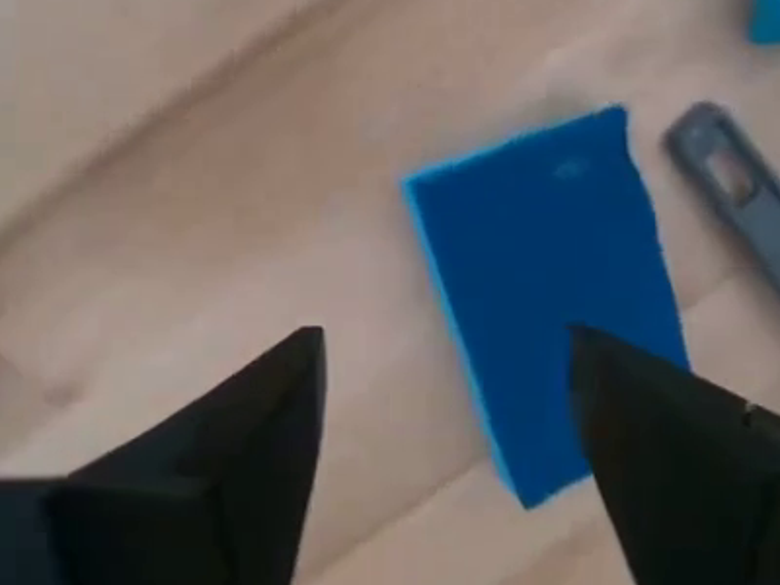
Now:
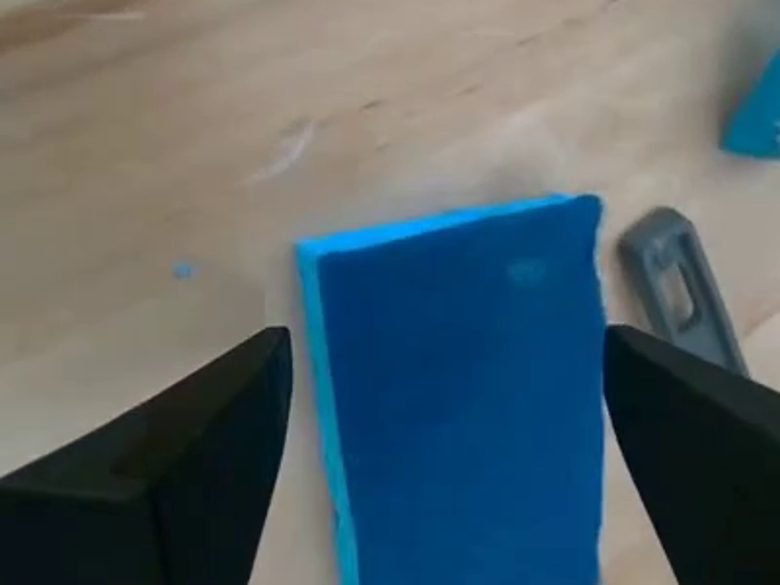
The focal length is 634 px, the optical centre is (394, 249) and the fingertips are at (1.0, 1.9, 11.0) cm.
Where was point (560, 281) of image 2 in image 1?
[604, 179]
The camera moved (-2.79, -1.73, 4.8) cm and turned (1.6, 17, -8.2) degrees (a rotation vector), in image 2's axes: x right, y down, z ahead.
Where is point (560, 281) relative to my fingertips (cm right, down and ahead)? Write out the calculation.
Same point in image 1: (604, 179)
Lens distortion: small
Without the rotation = (604, 179) rotated by (-1.6, -17, 8.2) degrees = (415, 216)
Disparity in x = 415 - 560 = -145 px
Pixels from centre = 415 - 394 = 21 px
Depth = (focal length * move right - pixels from centre * move ahead) / disparity = (634 * (-2.79) - 21 * 4.8) / (-145) = (-1768.86 - 100.8) / (-145) = -1869.66 / (-145) = 12.9 cm
Right of the camera = (x - centre x) * depth / focal length = (560 - 394) * 12.9 / 634 = 3.4 cm
Down from the camera = (y - centre y) * depth / focal length = (281 - 249) * 12.9 / 634 = 0.7 cm
Offset = (right, down, depth) - fingertips = (3.4, 0.7, 12.9) - (1.0, 1.9, 11.0) = (2.4, -1.2, 1.9) cm
Between the fingers? no
